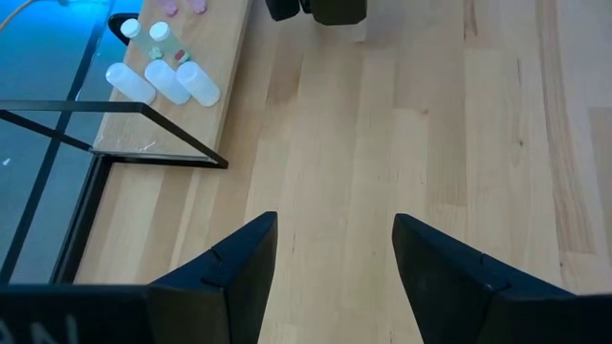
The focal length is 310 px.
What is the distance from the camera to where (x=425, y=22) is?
462 millimetres

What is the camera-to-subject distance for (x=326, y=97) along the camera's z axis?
17.92 inches

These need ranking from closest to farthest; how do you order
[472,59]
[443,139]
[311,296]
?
[311,296], [443,139], [472,59]

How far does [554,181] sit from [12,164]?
8.044ft

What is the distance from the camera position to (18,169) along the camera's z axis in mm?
1755

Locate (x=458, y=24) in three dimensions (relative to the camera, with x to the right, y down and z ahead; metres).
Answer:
(0.220, -0.221, 0.450)

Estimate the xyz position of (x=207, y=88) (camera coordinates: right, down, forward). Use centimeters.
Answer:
(-13.4, -11.5, 40.9)

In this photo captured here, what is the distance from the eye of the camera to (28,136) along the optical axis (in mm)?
1815

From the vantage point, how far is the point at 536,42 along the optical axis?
419 mm

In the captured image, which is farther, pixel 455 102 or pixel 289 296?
pixel 455 102

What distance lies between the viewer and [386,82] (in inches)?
17.47

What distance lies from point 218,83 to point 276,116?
3.72 inches

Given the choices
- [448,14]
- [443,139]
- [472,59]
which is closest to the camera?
[443,139]

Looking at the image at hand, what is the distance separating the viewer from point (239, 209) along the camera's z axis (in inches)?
16.84

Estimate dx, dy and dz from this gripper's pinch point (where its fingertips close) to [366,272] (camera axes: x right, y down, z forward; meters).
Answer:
(0.060, 0.099, 0.262)

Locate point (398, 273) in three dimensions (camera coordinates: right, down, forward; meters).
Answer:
(0.106, 0.117, 0.365)

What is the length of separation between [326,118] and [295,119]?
0.153 ft

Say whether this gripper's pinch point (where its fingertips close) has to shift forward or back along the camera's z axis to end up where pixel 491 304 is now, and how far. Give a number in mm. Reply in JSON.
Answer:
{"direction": "back", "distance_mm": 53}

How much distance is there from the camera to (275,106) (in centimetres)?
46.7

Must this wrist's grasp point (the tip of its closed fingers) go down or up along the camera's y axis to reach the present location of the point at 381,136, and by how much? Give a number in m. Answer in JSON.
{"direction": "up", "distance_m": 0.072}

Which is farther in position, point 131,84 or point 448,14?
point 448,14

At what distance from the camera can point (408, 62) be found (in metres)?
0.447

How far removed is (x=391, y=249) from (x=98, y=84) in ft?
6.545

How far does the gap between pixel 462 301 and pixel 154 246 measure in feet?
1.488

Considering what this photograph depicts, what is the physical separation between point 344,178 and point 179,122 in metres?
0.245

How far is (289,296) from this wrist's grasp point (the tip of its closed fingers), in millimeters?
303
